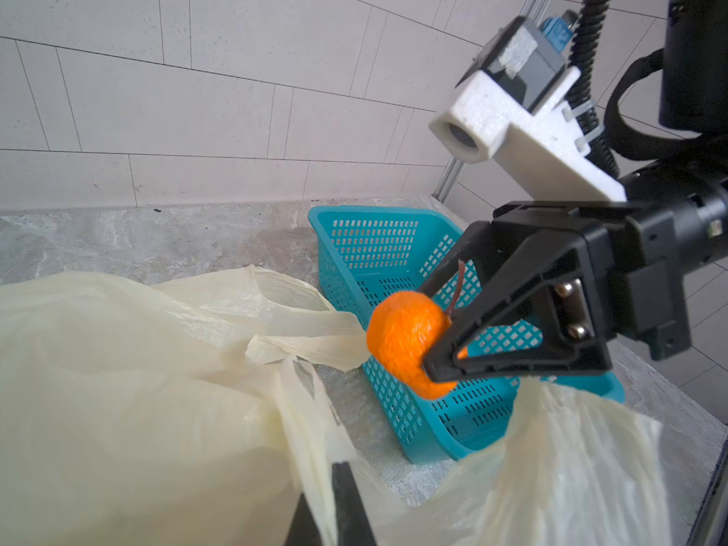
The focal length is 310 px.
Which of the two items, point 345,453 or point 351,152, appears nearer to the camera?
point 345,453

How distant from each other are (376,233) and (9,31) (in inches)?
21.26

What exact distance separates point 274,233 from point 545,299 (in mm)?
485

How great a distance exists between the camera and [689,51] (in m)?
0.16

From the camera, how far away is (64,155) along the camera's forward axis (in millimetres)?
417

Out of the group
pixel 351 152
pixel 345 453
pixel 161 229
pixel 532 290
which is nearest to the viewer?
pixel 345 453

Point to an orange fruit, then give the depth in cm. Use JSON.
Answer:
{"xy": [398, 341], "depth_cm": 15.7}

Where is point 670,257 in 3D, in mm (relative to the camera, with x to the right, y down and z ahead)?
(126, -5, 145)

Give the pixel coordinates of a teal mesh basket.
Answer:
(370,245)

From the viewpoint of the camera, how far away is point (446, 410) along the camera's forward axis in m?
0.42

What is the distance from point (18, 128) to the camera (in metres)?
0.38

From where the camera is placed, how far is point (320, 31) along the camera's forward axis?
1.754 feet

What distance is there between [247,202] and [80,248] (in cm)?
30.4

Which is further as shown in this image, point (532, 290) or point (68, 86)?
point (68, 86)

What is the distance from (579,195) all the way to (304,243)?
17.97 inches

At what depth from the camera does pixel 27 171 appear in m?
0.40

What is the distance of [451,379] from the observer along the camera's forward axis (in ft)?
0.50

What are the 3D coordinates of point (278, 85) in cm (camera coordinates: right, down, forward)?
(-15.5, -30.9, 54.3)

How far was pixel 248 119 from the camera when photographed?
544 millimetres
